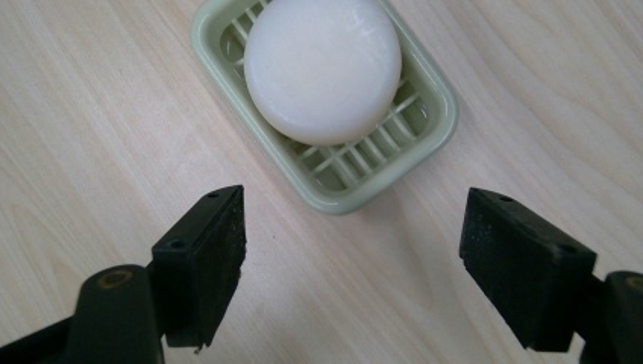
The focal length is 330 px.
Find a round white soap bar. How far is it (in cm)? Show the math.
Pixel: (323, 69)
Edge pixels: (244, 73), (399, 73)
Apparent size = 399 - 244 = 155 px
Real size: about 6.2 cm
Depth = focal length * real size / apparent size = 330 * 6.2 / 155 = 13.2 cm
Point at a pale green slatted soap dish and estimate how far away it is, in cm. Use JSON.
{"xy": [431, 128], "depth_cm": 15.1}
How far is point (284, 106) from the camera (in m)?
0.13
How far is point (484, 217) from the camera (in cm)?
8.9
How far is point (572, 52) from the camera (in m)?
0.17
